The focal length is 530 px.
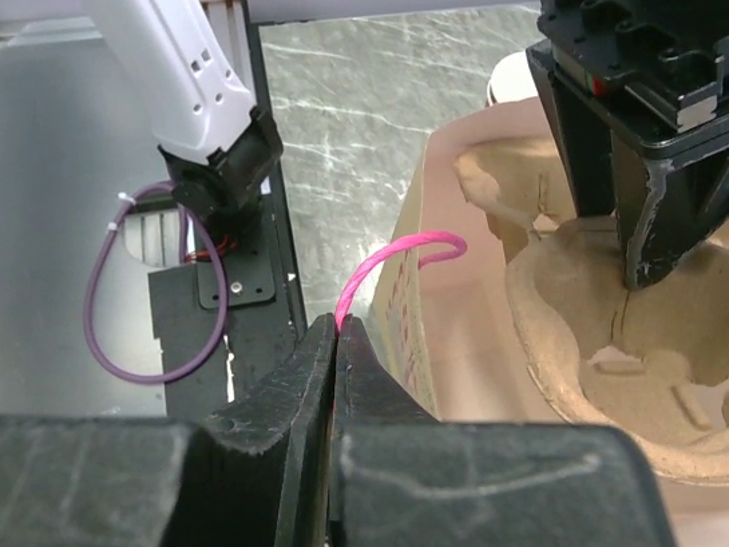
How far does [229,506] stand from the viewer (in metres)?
0.043

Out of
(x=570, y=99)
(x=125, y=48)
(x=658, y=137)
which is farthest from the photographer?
(x=125, y=48)

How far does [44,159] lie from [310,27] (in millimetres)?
339

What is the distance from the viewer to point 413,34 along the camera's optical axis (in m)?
0.647

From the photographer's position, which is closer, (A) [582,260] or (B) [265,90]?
(A) [582,260]

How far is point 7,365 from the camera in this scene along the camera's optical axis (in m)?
0.451

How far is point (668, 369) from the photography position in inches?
8.04

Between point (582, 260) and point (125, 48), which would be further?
point (125, 48)

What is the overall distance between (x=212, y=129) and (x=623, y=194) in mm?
282

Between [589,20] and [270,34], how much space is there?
1.809 ft

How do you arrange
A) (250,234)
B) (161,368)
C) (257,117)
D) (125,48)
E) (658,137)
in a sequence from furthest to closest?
(250,234)
(161,368)
(257,117)
(125,48)
(658,137)

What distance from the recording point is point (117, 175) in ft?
1.745

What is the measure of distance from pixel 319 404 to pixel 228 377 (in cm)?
39.8

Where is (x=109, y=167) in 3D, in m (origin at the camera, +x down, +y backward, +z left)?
(-0.109, -0.534, 0.264)

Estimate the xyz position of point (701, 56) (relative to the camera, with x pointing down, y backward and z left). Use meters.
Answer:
(-0.051, -0.122, -0.079)

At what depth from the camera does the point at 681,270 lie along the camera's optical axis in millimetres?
205

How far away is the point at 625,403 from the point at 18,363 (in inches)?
18.79

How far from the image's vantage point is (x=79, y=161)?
0.535 metres

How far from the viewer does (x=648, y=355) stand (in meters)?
0.210

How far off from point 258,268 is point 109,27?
24.7cm

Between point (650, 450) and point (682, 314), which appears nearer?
point (650, 450)

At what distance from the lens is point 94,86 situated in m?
0.573

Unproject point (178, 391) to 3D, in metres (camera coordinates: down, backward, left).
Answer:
(0.102, -0.456, 0.162)
